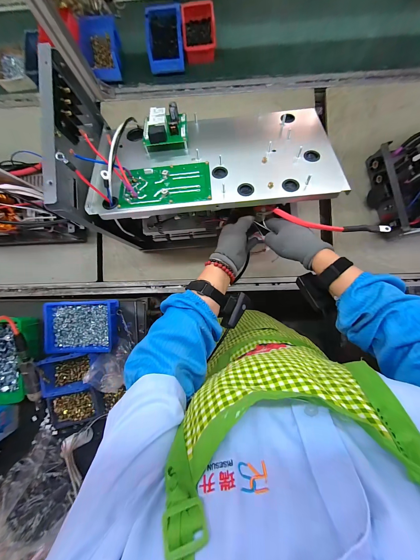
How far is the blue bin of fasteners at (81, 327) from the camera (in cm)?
64.0
